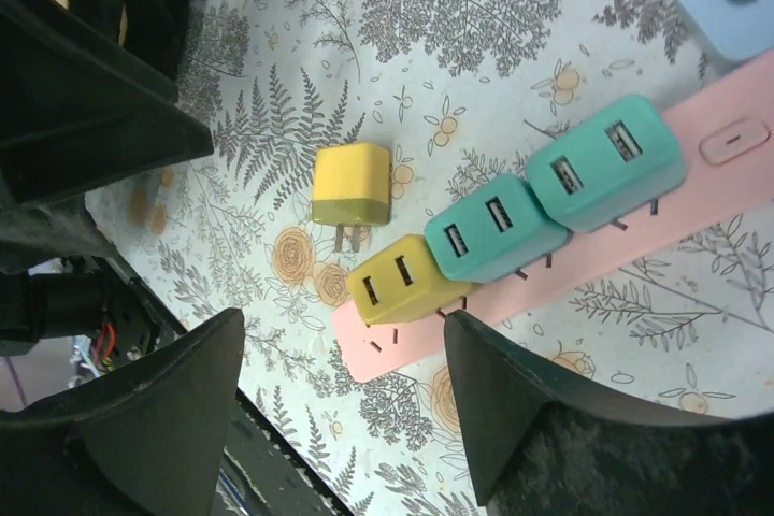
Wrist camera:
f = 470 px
Sideways distance, fingertips to the pink power strip at pixel (739, 117)?
Answer:
right: 13.4 centimetres
Quick one: lateral offset from the jaws to the yellow plug at pixel (400, 287)?
Answer:
right: 2.2 centimetres
Along the gripper's forward direction, how far do the fingertips have left to the pink power strip at pixel (739, 117)?
Answer:
about 5.7 centimetres
How far is the yellow plug at pixel (400, 287) in front of your fingers, counting only the gripper's forward direction?
Answer:
about 2.9 centimetres
